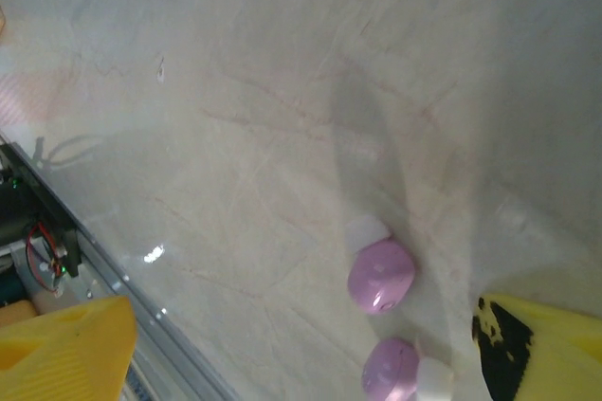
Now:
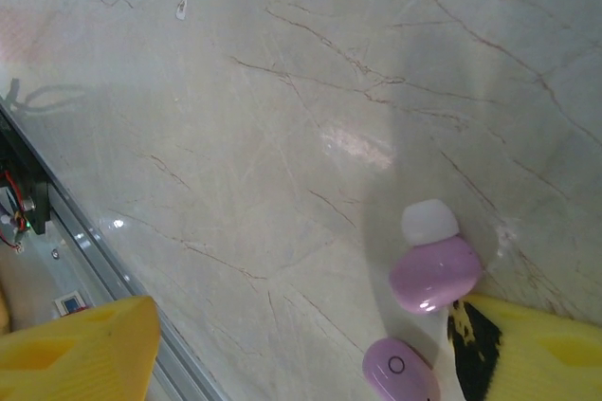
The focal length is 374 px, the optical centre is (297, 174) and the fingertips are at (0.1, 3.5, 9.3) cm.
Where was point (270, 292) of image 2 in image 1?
[266, 307]
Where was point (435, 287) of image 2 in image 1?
[379, 287]
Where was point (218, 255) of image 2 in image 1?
[221, 280]
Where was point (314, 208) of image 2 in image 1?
[286, 231]
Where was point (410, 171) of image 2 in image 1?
[350, 193]
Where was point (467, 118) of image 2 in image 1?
[382, 148]
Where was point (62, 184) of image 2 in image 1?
[87, 229]
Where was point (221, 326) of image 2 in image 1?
[233, 343]
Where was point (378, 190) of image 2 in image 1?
[330, 211]
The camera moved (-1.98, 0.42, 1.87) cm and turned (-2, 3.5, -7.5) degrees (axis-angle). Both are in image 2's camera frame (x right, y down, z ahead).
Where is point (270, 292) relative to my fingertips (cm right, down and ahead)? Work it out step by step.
Match in image 1: (266, 307)
Lens distortion: small
Without the rotation = (266, 307) rotated by (2, -3.5, 7.5) degrees = (227, 287)
Parallax in x = 227 - 270 = -43 px
Pixels from centre = 227 - 297 = -70 px
Depth = (focal length * move right - pixels from centre * move ahead) / parallax = (374 * (-1.98) - (-70) * 1.87) / (-43) = (-740.52 - (-130.9)) / (-43) = -609.62 / (-43) = 14.2 cm
Right of the camera = (x - centre x) * depth / focal length = (270 - 297) * 14.2 / 374 = -1.0 cm
Down from the camera = (y - centre y) * depth / focal length = (292 - 174) * 14.2 / 374 = 4.5 cm
Offset = (right, down, depth) - fingertips = (-1.0, 4.5, 14.2) - (0.1, 3.5, 9.3) = (-1.1, 1.0, 4.9) cm
Between the fingers? no
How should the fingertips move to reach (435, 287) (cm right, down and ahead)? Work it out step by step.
Match in image 1: (379, 287)
Lens distortion: small
Without the rotation = (379, 287) rotated by (2, -3.5, 7.5) degrees = (340, 280)
Parallax in x = 340 - 435 = -95 px
Pixels from centre = 340 - 297 = 43 px
Depth = (focal length * move right - pixels from centre * move ahead) / parallax = (374 * (-1.98) - 43 * 1.87) / (-95) = (-740.52 - 80.41) / (-95) = -820.93 / (-95) = 8.6 cm
Right of the camera = (x - centre x) * depth / focal length = (435 - 297) * 8.6 / 374 = 3.2 cm
Down from the camera = (y - centre y) * depth / focal length = (287 - 174) * 8.6 / 374 = 2.6 cm
Offset = (right, down, depth) - fingertips = (3.2, 2.6, 8.6) - (0.1, 3.5, 9.3) = (3.1, -0.9, -0.7) cm
Between the fingers? maybe
